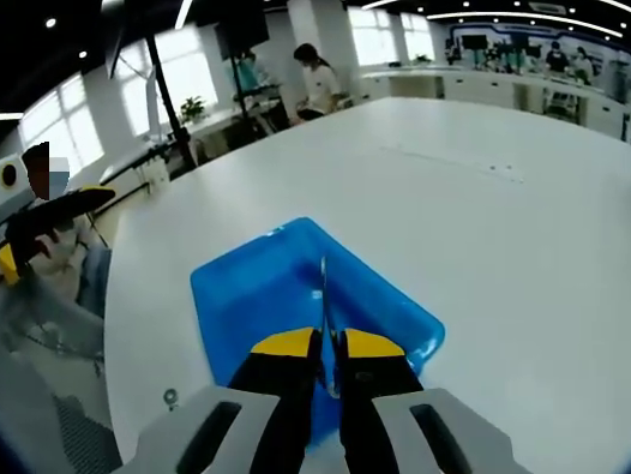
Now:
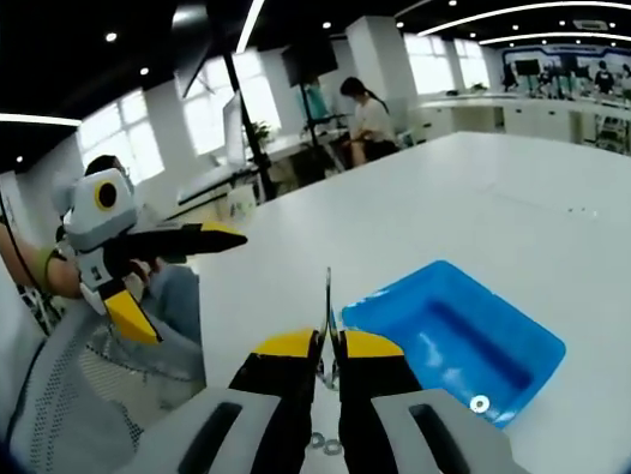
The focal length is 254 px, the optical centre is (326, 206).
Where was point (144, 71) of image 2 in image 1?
[83, 54]
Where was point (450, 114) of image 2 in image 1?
[388, 84]
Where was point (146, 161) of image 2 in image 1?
[86, 147]
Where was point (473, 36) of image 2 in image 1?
[420, 11]
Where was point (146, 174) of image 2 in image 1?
[87, 161]
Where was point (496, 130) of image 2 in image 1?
[437, 100]
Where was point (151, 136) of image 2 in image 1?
[90, 121]
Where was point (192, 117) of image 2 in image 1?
[130, 97]
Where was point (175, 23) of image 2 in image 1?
[104, 5]
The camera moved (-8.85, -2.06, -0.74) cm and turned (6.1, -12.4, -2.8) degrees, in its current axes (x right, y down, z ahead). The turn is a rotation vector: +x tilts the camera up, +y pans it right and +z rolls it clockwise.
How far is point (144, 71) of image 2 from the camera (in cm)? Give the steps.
Same point in image 1: (83, 54)
Lens distortion: too large to triangulate
Depth ≈ 278.4 cm
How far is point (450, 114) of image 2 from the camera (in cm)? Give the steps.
Same point in image 1: (388, 84)
Lens distortion: too large to triangulate
Depth ≈ 263.1 cm
